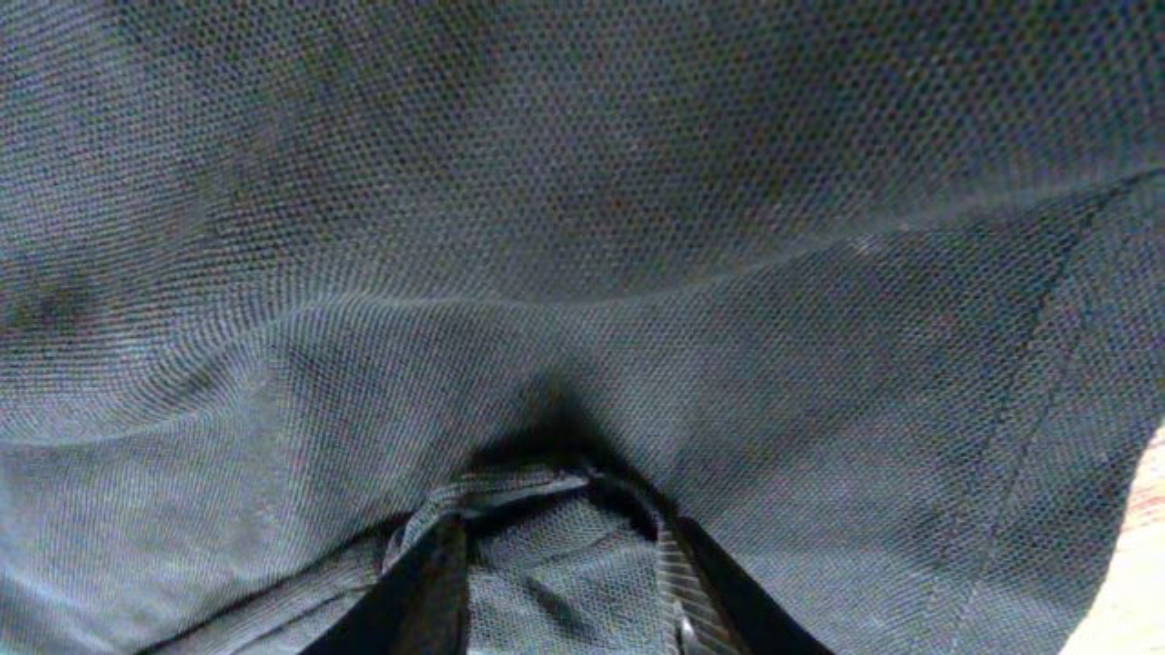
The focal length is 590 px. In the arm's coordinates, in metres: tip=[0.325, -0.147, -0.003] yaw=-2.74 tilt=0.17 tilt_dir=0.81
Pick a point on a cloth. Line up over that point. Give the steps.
Cloth: at (758, 228)
Where the gripper would land: (583, 503)
Gap right in the picture ≈ 0.022 m
Gap up in the picture ≈ 0.052 m
Picture right, in the arm's axes = (cos(yaw), sin(yaw)) = (cos(-2.74), sin(-2.74)) = (-0.920, -0.391)
Picture up, in the arm's axes = (-sin(yaw), cos(yaw)) = (0.391, -0.920)
Move = gap right * picture right + gap up * picture up = 0.022 * (-0.920, -0.391) + 0.052 * (0.391, -0.920) = (0.000, -0.056) m
New position = tip + move = (0.325, -0.147) + (0.000, -0.056) = (0.325, -0.203) m
Length of the move = sqrt(0.000^2 + (-0.056)^2) = 0.056 m
Lined up already (within 0.02 m)? 0.056 >= 0.02, so no
